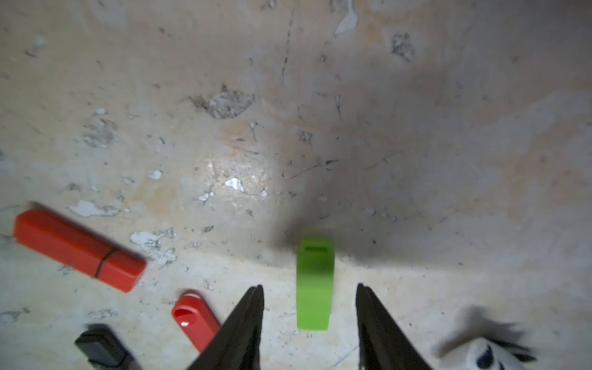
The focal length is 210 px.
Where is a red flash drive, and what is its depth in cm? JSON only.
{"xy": [196, 320], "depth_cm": 12.0}
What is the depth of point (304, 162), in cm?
8.8
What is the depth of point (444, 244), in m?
0.103
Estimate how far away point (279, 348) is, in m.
0.141
